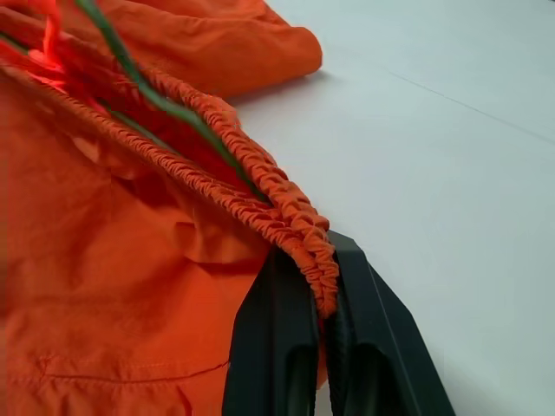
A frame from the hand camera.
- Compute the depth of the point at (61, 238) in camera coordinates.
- 5.3 inches
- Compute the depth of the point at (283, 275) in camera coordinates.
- 2.6 inches
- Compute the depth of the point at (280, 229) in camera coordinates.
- 2.8 inches
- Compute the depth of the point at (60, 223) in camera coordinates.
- 5.4 inches
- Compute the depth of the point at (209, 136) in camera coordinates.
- 3.4 inches
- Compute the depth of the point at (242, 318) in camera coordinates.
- 2.5 inches
